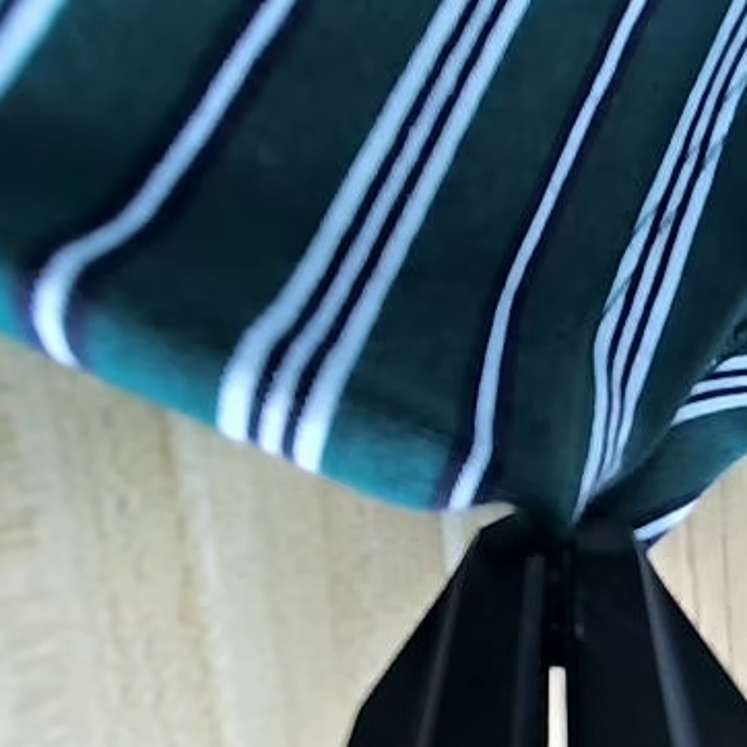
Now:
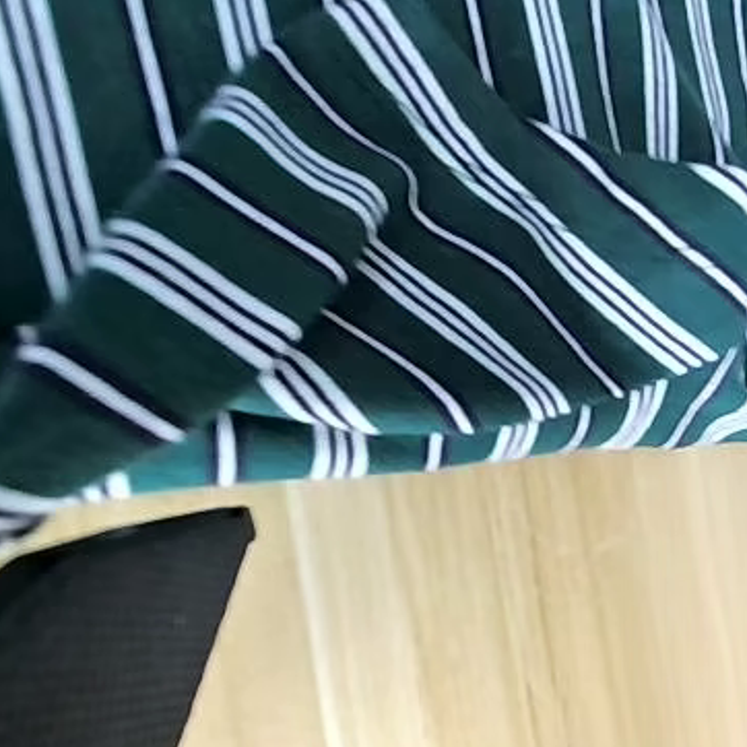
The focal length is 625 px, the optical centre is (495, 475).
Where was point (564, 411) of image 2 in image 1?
moved
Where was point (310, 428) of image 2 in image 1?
moved
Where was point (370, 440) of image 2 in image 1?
moved
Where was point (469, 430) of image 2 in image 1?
moved
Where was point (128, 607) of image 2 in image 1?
on the gripper
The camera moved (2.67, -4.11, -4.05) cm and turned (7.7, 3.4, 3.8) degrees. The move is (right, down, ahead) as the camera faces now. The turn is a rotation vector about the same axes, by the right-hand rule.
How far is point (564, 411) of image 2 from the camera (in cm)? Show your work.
Same point in image 1: it moved, so can't triangulate
Estimated depth ≈ 16.5 cm
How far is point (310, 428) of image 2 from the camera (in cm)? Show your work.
Same point in image 1: it moved, so can't triangulate
Estimated depth ≈ 13.2 cm
